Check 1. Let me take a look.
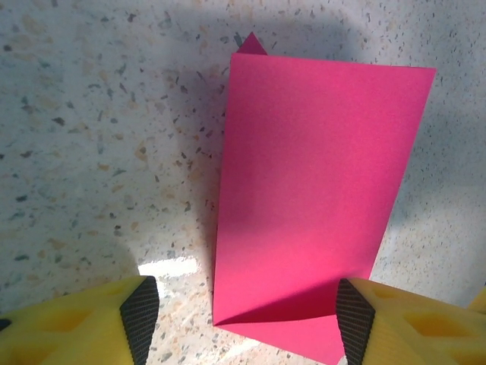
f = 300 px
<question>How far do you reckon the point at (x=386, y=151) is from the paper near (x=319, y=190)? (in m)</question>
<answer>0.03 m</answer>
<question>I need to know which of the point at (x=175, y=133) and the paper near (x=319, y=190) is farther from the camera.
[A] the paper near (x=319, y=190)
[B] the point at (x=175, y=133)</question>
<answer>A</answer>
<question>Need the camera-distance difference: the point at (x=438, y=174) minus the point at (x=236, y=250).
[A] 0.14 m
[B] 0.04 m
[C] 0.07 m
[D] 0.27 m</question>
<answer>A</answer>
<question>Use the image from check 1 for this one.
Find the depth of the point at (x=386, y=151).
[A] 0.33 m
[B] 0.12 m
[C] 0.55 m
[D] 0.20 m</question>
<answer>B</answer>
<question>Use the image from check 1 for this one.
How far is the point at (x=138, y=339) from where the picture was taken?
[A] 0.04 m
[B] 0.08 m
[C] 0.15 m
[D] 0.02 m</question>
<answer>B</answer>
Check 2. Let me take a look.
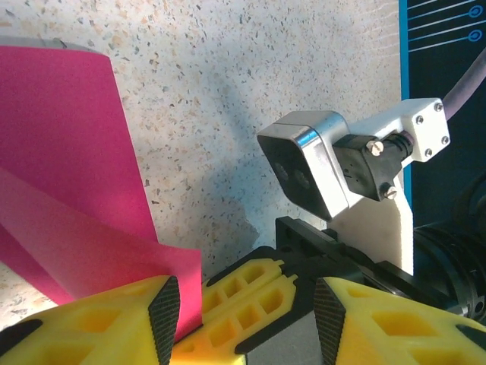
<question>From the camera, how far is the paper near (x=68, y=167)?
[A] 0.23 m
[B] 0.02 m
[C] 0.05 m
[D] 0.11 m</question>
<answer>D</answer>
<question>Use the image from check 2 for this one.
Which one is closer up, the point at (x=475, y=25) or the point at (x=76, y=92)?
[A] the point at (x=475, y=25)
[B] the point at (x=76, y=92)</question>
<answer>B</answer>
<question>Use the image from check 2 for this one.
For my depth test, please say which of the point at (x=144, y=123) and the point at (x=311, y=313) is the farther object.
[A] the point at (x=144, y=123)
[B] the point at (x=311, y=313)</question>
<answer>A</answer>
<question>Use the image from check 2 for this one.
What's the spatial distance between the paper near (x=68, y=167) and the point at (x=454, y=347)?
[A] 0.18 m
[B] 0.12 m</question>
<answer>B</answer>
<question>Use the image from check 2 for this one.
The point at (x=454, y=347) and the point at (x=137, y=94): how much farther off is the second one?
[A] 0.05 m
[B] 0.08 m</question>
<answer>B</answer>
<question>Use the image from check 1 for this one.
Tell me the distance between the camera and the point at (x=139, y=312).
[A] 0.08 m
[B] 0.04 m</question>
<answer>A</answer>
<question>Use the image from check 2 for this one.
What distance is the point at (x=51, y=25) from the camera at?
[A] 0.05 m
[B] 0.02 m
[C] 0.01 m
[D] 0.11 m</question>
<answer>D</answer>
